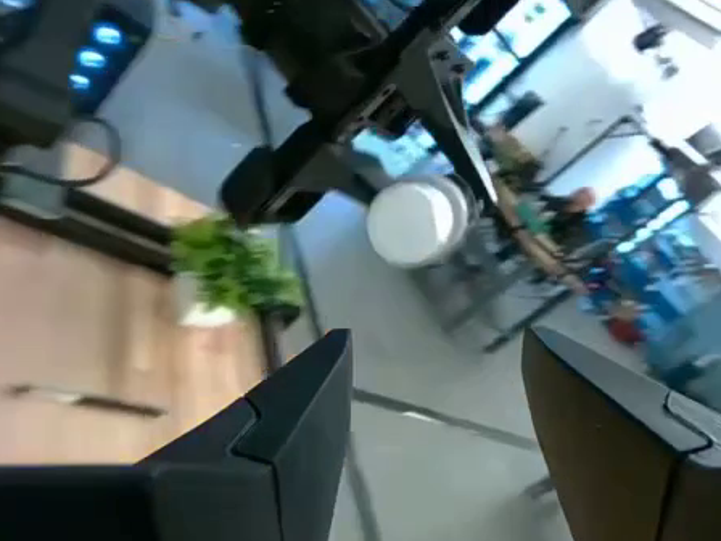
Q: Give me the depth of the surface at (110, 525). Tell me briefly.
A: It's about 38 mm away.
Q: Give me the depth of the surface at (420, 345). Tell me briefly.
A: It's about 3200 mm away.
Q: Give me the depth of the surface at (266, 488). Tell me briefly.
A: It's about 58 mm away.
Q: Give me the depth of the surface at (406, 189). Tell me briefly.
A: It's about 193 mm away.
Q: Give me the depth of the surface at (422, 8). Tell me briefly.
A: It's about 235 mm away.
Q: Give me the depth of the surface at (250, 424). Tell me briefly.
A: It's about 68 mm away.
